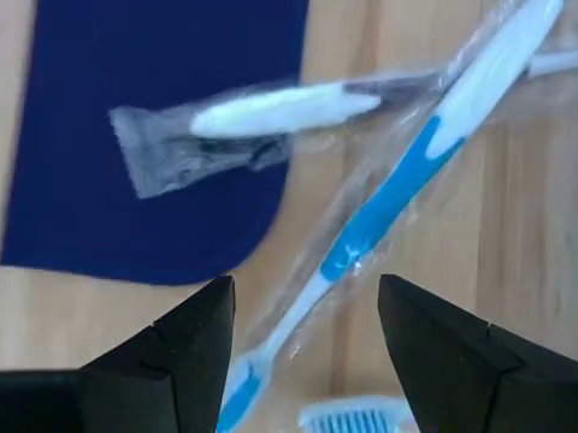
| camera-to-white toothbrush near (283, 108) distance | 12.8 cm |
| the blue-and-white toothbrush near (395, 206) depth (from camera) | 13.0 cm |
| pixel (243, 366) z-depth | 13.3 cm |
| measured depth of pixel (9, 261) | 13.5 cm |
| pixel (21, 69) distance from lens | 13.4 cm |
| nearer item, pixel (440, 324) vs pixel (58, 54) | pixel (440, 324) |
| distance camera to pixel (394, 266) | 13.4 cm |
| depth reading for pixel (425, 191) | 13.3 cm |
